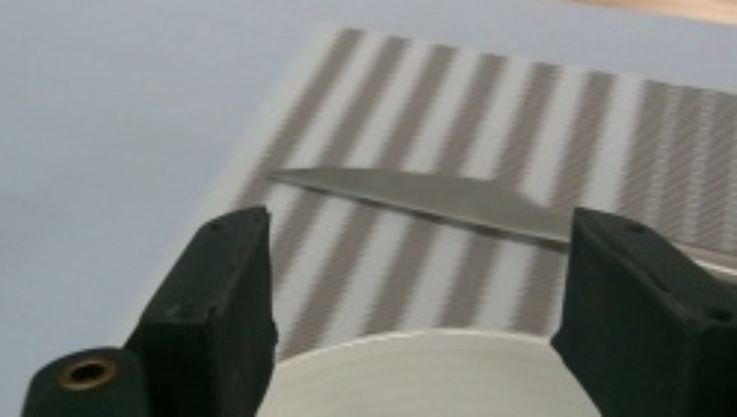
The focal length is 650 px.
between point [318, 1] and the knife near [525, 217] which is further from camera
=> Point [318, 1]
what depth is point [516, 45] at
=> 28.8 centimetres
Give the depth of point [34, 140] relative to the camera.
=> 29.4 centimetres
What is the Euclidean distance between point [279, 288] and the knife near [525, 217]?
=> 9.1 centimetres
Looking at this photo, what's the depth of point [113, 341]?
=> 22.3 centimetres
